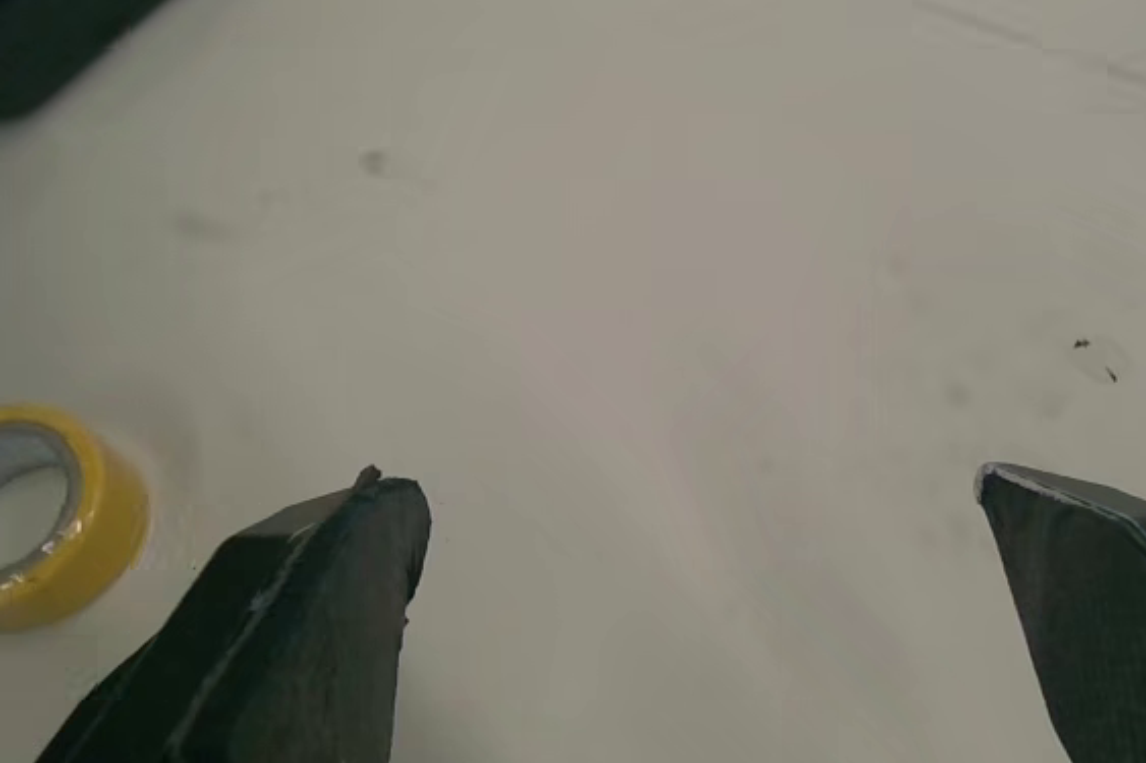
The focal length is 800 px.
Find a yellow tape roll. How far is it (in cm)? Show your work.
Position in the image: (96, 538)
Edge pixels: (74, 420), (74, 611)
Size in the image = 611 - 420 = 191 px
Physical size ≈ 4.3 cm
Depth = focal length * physical size / size in the image = 800 * 4.3 / 191 = 18.0 cm
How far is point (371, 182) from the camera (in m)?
0.23
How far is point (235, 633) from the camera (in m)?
0.06
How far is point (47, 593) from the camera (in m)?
0.17
